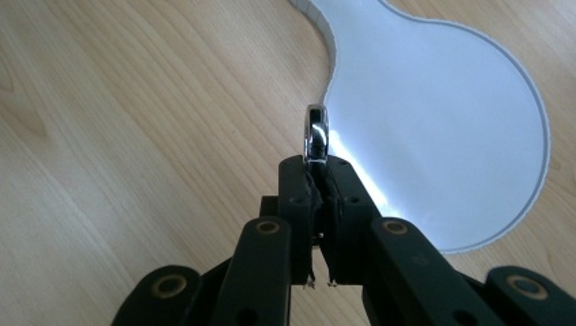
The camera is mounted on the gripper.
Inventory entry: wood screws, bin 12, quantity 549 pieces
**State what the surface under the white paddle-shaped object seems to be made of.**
It seems to be made of light wood or a wood-effect laminate.

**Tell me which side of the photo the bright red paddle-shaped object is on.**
It's on the right, but it's white, not red.

**Estimate how far from the lens the spot located at (135,102) is. I need it in millimeters. Reply in plain English.**
It's roughly 211 millimeters from the lens.

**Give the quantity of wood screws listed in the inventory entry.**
549 pieces

**Not the pixel distance, the real one: how far is point (55,60) from point (398,68), in millimeters? Reply in plain English.**
Best guess: 248 millimeters.

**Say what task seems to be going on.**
Gripping a small shiny object

**Tell me the distance between point (95,304) and the spot located at (135,102). I need it in millimeters. Reply in plain English.**
Just about 141 millimeters.

